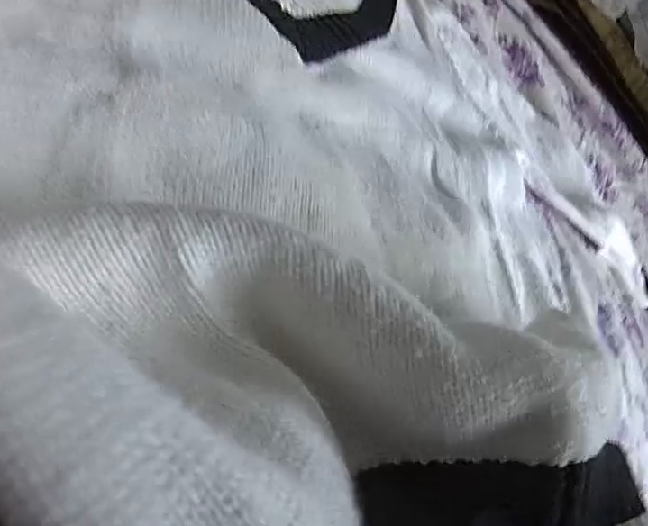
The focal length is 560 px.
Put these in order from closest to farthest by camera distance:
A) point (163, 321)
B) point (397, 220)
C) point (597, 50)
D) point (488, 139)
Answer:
point (163, 321), point (397, 220), point (488, 139), point (597, 50)

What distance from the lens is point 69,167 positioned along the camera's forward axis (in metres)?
0.130

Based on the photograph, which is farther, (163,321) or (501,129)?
(501,129)

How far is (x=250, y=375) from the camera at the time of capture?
0.113 metres

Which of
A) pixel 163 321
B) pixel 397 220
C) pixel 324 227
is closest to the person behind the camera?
pixel 163 321

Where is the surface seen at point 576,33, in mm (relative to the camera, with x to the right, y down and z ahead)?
(349, -352, 705)

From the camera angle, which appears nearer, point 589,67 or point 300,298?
point 300,298

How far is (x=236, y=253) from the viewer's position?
128 millimetres

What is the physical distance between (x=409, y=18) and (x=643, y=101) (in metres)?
0.626

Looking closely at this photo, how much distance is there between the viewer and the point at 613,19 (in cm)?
67.8

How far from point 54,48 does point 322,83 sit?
114mm

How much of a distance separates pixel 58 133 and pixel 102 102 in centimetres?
1.9

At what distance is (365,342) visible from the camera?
4.93 inches

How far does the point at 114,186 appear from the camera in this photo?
5.34 inches

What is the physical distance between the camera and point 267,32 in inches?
8.41

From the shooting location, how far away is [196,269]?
122mm

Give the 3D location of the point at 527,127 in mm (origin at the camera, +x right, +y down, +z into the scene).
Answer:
(171, -123, 451)

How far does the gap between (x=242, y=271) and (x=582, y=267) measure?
340 mm

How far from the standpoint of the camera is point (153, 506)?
2.36 inches

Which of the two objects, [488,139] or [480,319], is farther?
[488,139]

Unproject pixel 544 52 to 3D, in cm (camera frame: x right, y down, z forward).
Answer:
(21.8, -22.8, 51.8)

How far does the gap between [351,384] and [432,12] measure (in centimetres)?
34.9

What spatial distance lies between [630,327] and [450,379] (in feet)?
1.262
